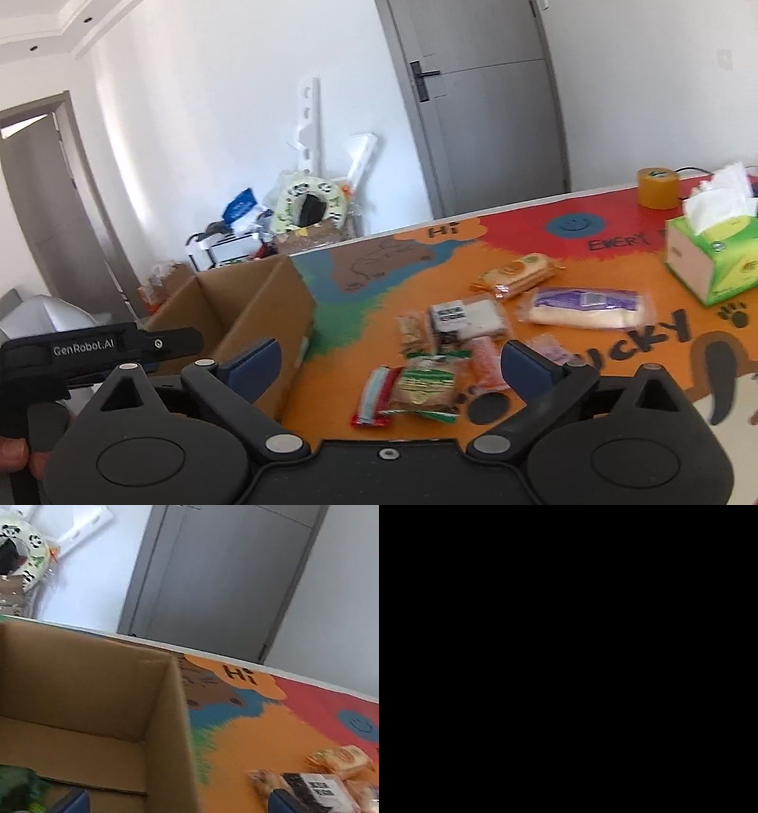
Tell me the distance between the green snack packet near (8, 786) and the colourful table mat near (235, 732). Give it in meters. -> Roughly 0.283 m.
Tell me the distance between point (53, 604) and the open cardboard box near (60, 721). Give it in meters. -> Roughly 1.723 m.
Tell me the distance between point (169, 798) and point (346, 630). Give it in meters. -> Roughly 1.516 m.
Tell me the distance between point (125, 516) and point (1, 685). Give it in meters. -> Roughly 1.650 m.
